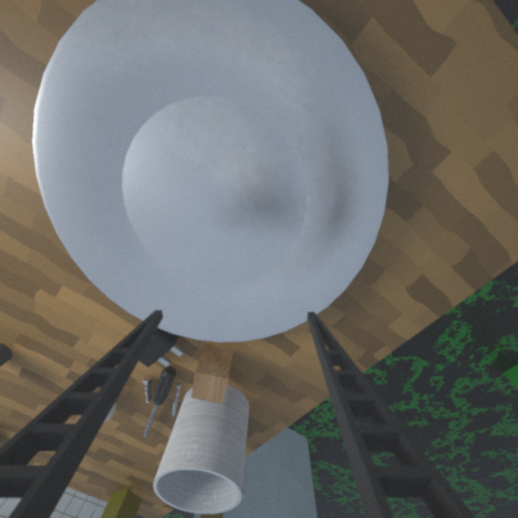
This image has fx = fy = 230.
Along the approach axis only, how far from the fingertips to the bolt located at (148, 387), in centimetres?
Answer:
9.3 cm.
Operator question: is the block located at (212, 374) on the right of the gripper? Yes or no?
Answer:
no
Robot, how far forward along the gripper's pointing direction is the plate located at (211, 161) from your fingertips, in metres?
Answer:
Roughly 0.088 m ahead of the tips.
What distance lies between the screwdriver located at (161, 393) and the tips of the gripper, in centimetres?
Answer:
It's 21.1 cm.
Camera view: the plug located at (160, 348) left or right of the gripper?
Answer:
left
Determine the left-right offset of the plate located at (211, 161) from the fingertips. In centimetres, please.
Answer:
Around 2.2 cm left.
